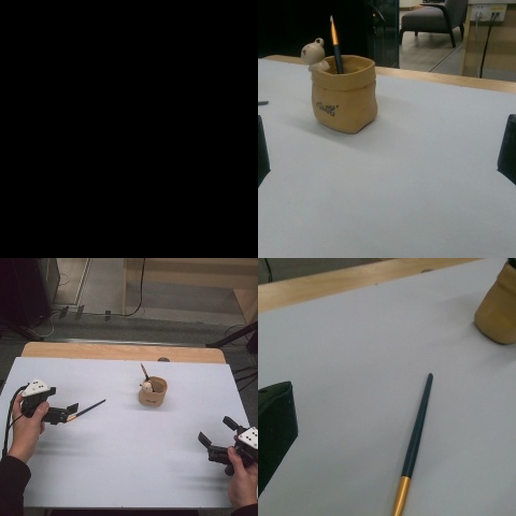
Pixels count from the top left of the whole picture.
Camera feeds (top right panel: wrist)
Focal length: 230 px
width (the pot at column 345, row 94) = 77 millimetres
